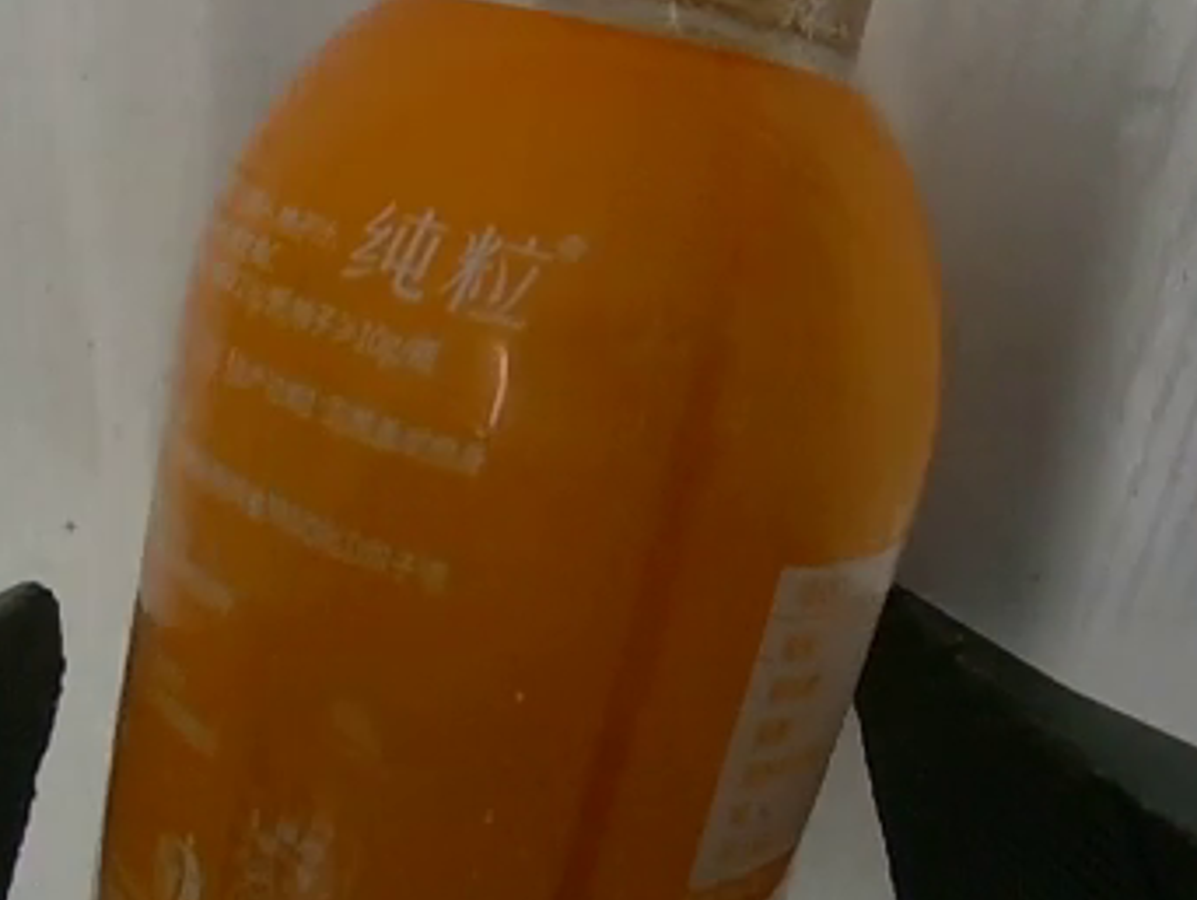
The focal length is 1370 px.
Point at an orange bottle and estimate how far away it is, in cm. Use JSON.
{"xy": [544, 457], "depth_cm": 8.8}
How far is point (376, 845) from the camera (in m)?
0.10
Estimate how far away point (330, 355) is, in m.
0.09
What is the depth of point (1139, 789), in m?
0.09
